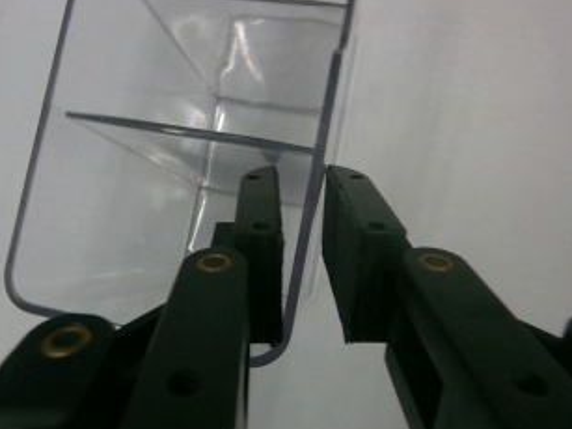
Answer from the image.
[request] The point at column 32, row 122 — depth (cm)? No need to be exact.
[reply] about 20 cm
[request] The point at column 535, row 241 vs the point at column 222, row 194, which is nearer the lens?
[reply] the point at column 535, row 241
[request] Give me the depth of the point at column 448, row 49. [cm] No need to be exact.
[reply] about 18 cm
[request] What depth would a depth sensor at the camera report for the point at column 453, row 116 (cm)? No need to be exact.
[reply] about 18 cm
[request] what is distance of the point at column 423, row 125 to the camera
[cm] No need to be exact.
[reply] about 18 cm
[request] How far does the camera sit from the point at column 414, row 293 (cm)? No need to be exact.
[reply] about 7 cm
